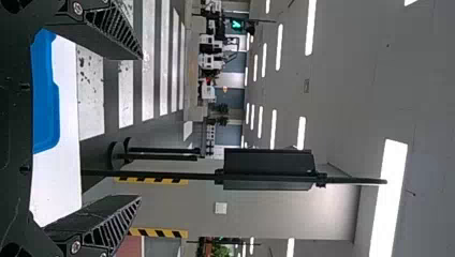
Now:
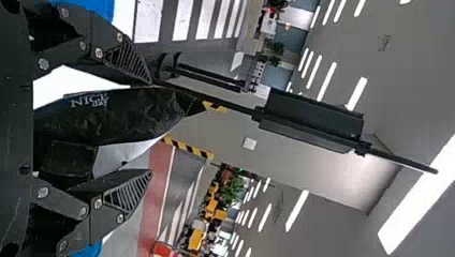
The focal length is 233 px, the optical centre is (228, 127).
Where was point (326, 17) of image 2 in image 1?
[255, 75]
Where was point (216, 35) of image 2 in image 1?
[161, 112]
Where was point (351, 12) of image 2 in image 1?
[273, 67]
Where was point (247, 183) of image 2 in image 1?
[232, 251]
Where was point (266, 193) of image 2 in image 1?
[254, 254]
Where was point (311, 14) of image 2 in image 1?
[242, 75]
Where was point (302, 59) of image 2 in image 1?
[246, 113]
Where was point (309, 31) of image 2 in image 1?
[245, 89]
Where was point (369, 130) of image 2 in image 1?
[323, 160]
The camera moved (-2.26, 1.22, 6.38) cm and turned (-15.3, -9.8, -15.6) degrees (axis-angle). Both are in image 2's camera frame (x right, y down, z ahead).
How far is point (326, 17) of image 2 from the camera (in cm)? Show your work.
Same point in image 1: (255, 75)
Lens distortion: small
Without the rotation = (255, 75) rotated by (15.3, 9.8, 15.6) degrees = (326, 17)
Disparity in x = 326 - 326 = 0 px, too small to triangulate
Estimated depth ~ 820.3 cm
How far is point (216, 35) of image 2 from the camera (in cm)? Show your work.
Same point in image 1: (161, 112)
Lens distortion: small
Without the rotation = (161, 112) rotated by (15.3, 9.8, 15.6) degrees = (215, 36)
Disparity in x = 215 - 216 = -1 px, too small to triangulate
Estimated depth ~ 444.6 cm
